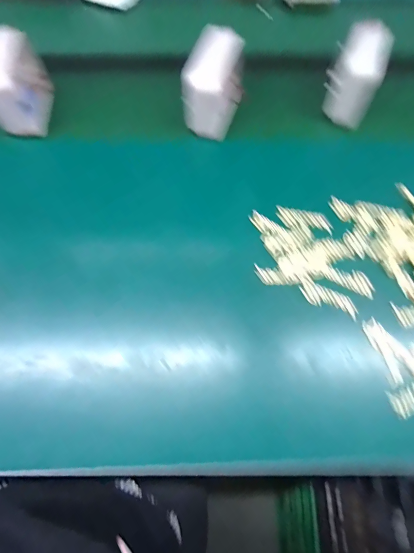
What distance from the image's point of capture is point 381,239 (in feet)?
1.400

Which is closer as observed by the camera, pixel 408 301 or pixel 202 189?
pixel 408 301

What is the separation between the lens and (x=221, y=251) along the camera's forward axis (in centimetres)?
70.5

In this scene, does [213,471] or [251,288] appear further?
[251,288]

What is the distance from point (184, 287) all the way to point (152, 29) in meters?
0.573

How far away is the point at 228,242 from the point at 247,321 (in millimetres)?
180

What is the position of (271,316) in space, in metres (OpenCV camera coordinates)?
(0.142, 0.087, 0.701)

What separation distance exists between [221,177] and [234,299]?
0.859 feet

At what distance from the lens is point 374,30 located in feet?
1.517

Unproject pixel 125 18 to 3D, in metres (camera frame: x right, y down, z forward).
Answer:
(-0.175, -0.558, 0.692)

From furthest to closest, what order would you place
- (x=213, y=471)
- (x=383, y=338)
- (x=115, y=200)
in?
(x=115, y=200), (x=383, y=338), (x=213, y=471)

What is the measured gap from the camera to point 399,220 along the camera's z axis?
43.5cm

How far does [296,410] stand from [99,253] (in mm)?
491

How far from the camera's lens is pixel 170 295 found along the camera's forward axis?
2.324 ft

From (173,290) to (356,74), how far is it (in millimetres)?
499

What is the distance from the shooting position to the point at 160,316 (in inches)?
27.82

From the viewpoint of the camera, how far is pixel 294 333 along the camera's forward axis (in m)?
0.682

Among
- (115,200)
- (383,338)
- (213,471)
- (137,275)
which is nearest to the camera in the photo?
(213,471)

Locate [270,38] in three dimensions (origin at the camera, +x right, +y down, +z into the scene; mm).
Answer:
(138, -515, 694)

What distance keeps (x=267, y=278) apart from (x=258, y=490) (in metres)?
0.683

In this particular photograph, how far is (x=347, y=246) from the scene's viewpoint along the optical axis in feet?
1.386

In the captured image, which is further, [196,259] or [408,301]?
[196,259]

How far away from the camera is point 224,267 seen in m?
0.712
